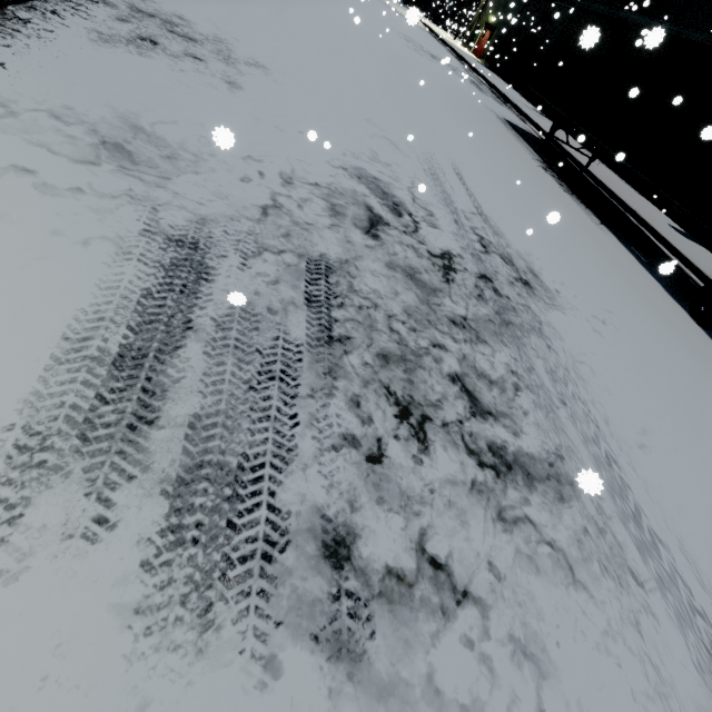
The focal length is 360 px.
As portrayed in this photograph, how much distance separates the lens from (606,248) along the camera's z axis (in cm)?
821

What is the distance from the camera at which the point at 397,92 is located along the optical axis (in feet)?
31.0

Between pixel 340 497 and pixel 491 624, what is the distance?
1.00m

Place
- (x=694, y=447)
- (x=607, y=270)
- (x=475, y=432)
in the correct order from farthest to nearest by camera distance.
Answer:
(x=607, y=270)
(x=694, y=447)
(x=475, y=432)

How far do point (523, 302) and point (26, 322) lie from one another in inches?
183

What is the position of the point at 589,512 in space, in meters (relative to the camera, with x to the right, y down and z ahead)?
(1.72, 1.16, 2.63)

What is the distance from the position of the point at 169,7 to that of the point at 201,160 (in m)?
5.01

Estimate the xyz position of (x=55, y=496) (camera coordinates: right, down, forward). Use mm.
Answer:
(-1223, 572, 1447)

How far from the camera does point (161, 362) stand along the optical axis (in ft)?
6.53

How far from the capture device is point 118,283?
7.23 feet

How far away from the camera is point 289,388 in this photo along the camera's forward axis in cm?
224

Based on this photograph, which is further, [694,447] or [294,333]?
[694,447]

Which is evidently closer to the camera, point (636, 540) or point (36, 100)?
point (636, 540)

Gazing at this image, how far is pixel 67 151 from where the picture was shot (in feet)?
9.02

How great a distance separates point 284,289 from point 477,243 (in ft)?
11.3

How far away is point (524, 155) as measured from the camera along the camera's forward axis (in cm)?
1162

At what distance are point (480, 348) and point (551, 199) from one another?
7.79 m

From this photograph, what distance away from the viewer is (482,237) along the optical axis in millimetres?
5277

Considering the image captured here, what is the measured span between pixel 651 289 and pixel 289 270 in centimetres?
825

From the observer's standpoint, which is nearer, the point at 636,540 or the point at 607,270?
the point at 636,540

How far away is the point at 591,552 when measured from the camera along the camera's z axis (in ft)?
7.91

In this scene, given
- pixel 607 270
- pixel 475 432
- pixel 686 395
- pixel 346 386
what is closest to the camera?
pixel 346 386

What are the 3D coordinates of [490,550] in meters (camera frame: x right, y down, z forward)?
(0.79, 1.15, 2.11)
